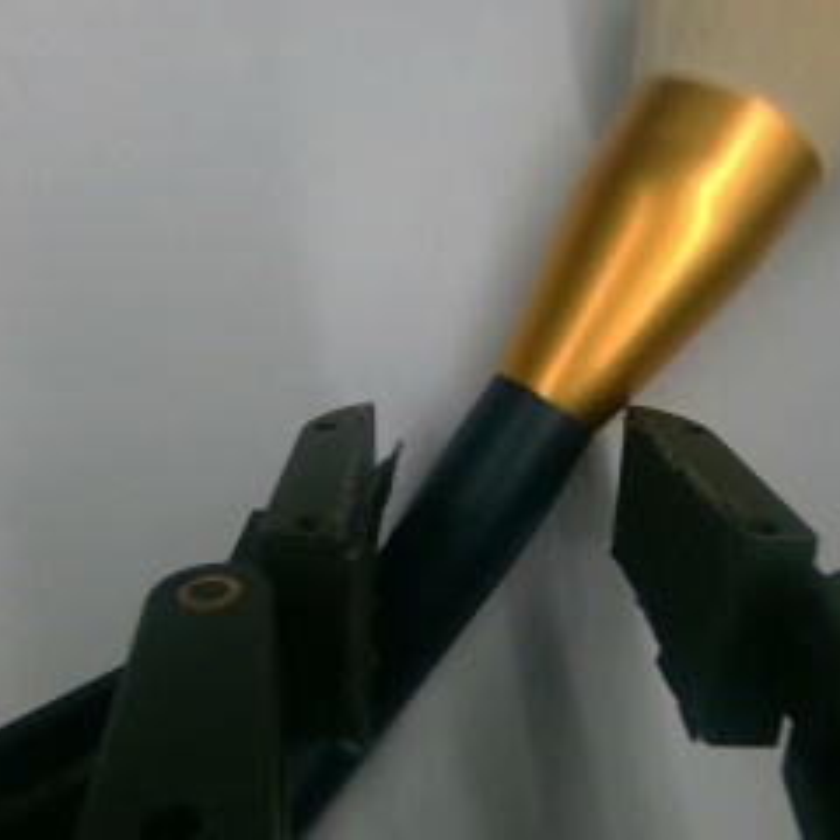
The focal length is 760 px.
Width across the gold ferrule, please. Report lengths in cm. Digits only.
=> 2.2
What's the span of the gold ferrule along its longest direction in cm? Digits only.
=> 4.1
